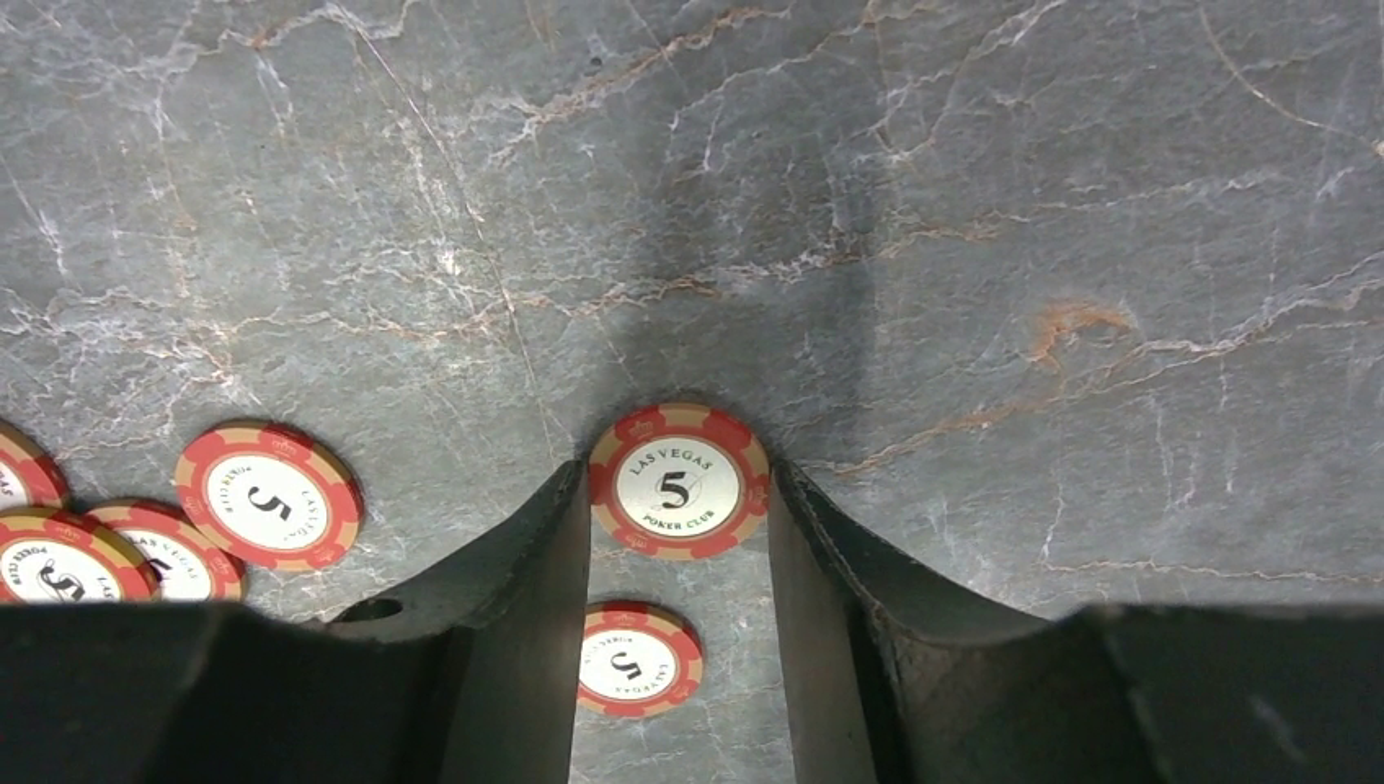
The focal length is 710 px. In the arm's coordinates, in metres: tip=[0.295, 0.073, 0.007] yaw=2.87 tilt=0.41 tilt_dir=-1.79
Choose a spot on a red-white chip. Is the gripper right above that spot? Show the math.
Red-white chip: pixel (199, 572)
Going straight down, the gripper lands at: (680, 473)
Error right in the picture ≈ -0.114 m
Error up in the picture ≈ -0.031 m
Picture right, in the arm's axes = (cos(yaw), sin(yaw)) = (cos(2.87), sin(2.87)) = (-0.963, 0.268)
Picture up, in the arm's axes = (-sin(yaw), cos(yaw)) = (-0.268, -0.963)
Move = error right × picture right + error up × picture up = -0.114 × (-0.963, 0.268) + (-0.031) × (-0.268, -0.963) = (0.118, -0.001) m
Target = tip + move = (0.295, 0.073) + (0.118, -0.001) = (0.413, 0.072) m
Length of the move = √(0.118² + (-0.001)²) = 0.118 m
Lined up (within 0.02 m)? 0.118 ≥ 0.02, so no
